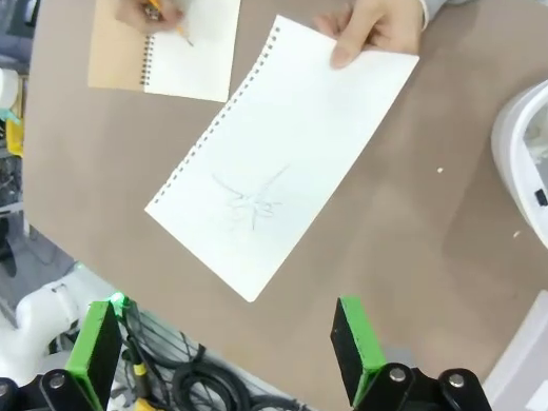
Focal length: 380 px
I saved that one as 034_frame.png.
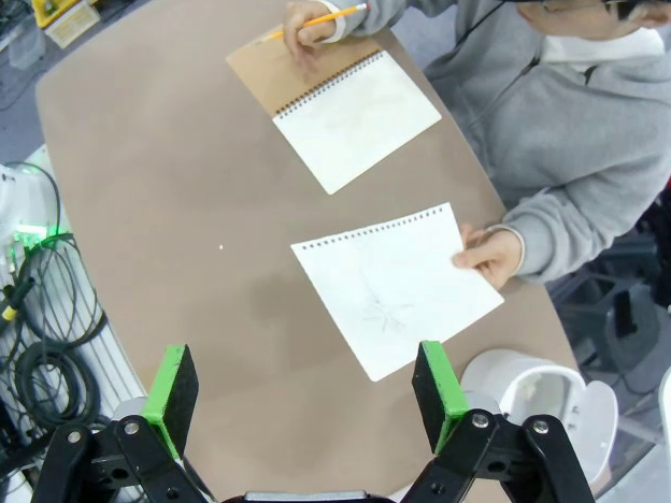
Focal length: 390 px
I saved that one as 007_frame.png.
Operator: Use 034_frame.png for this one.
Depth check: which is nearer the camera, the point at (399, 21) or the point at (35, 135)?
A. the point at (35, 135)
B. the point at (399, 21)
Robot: B
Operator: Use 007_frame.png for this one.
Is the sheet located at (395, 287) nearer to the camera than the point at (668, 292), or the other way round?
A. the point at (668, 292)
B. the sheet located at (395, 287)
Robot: B
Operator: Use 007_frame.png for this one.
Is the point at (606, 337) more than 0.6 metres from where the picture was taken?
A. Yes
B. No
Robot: A
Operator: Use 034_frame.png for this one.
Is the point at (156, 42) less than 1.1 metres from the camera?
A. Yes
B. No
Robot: A
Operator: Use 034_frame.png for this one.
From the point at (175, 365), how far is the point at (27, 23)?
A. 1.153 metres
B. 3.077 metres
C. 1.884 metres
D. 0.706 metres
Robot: C
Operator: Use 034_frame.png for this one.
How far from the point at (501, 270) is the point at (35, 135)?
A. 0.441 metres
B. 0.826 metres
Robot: B
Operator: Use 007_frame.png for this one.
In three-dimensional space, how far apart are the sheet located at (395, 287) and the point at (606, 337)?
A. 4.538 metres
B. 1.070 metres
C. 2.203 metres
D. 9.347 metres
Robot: B
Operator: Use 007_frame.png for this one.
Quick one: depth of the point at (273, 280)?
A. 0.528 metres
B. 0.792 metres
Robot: A
